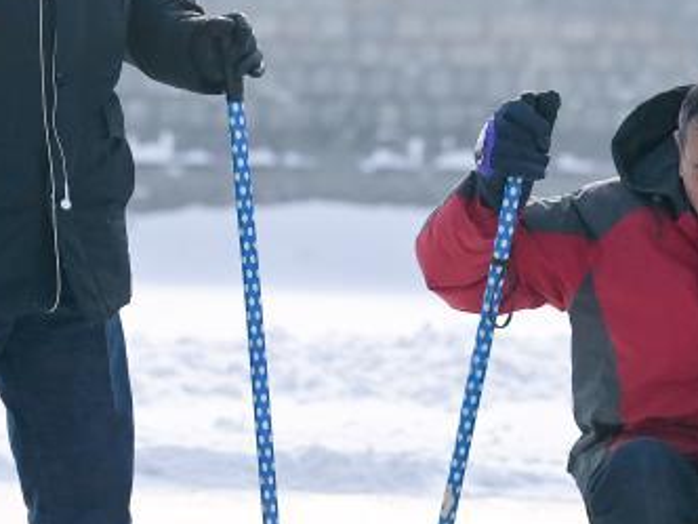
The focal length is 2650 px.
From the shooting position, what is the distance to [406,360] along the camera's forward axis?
10.4 meters

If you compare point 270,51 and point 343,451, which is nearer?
point 343,451

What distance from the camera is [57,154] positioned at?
4.06 metres

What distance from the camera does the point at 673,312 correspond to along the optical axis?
404cm

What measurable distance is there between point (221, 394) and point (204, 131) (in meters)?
13.3

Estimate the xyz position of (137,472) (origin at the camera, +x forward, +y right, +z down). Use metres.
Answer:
(7.99, -0.63, 0.63)

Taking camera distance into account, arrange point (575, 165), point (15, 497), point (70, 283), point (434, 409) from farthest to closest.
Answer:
point (575, 165), point (434, 409), point (15, 497), point (70, 283)

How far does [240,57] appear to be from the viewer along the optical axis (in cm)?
417

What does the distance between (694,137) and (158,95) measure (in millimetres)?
19366

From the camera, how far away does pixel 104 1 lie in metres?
4.17

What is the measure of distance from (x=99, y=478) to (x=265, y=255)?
16532mm

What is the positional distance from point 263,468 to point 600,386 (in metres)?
0.54

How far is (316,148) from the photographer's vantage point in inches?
909

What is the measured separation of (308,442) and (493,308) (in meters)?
4.12

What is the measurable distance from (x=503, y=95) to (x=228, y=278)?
15.4 ft

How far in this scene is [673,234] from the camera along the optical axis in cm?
409

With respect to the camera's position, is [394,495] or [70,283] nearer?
[70,283]

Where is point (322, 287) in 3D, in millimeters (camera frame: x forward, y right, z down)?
(18272, -180, 173)

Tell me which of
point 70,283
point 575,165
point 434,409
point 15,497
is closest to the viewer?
point 70,283

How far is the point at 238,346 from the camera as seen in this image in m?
10.9

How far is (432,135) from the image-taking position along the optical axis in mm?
23212

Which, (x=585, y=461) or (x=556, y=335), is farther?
(x=556, y=335)

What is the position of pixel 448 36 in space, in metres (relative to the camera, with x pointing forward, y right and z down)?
(23.34, 0.88, -1.98)
